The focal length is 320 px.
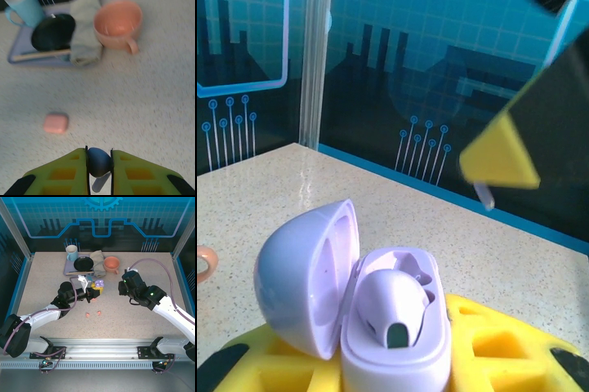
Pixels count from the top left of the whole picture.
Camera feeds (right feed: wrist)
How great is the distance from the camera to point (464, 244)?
557 mm

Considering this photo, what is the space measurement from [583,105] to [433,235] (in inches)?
17.73

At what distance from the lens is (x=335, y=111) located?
2.630 ft

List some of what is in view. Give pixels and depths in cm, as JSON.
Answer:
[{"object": "open case", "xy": [365, 305], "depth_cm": 5.8}]

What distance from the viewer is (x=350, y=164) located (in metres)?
0.76

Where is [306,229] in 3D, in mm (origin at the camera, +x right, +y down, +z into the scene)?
(-17, 7, 63)

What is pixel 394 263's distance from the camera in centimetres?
8.6

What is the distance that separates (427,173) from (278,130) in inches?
14.60

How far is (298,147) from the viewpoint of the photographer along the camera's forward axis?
792 mm

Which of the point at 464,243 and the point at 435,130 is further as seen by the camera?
the point at 435,130

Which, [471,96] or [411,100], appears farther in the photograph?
[411,100]

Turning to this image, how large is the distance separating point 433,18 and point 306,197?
43.3 centimetres

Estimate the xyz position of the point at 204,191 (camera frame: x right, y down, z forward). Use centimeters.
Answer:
(-32.9, -0.8, 55.2)

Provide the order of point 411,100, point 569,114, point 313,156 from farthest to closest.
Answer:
point 313,156 → point 411,100 → point 569,114

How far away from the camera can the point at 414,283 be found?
0.06 m

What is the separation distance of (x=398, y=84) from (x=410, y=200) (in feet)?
0.87

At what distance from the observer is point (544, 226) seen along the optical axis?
0.68m

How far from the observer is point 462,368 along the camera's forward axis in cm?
5.4
